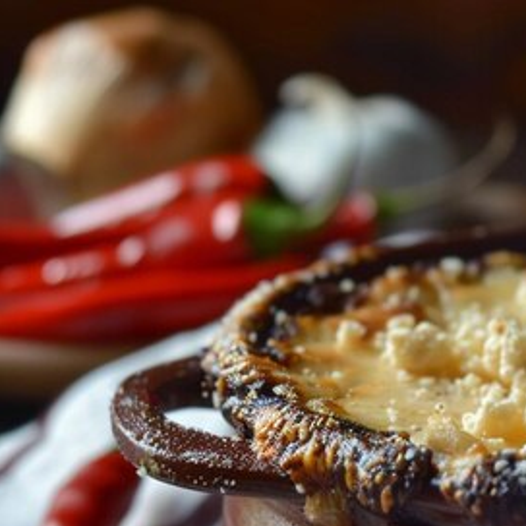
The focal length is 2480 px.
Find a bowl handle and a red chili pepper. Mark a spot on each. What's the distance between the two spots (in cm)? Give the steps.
Bowl handle: pixel (184, 441), depth ~ 41.1 cm
Red chili pepper: pixel (107, 258), depth ~ 65.9 cm
Difference in the image plane ~ 6.5 cm
Depth difference = 65.9 - 41.1 = 24.8 cm
Straight-line distance = sqrt(difference in the image plane**2 + depth difference**2) = sqrt(6.5**2 + 24.8**2) = 25.6 cm
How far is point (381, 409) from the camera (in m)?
0.422
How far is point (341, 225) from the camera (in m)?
0.667
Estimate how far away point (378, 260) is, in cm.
47.3
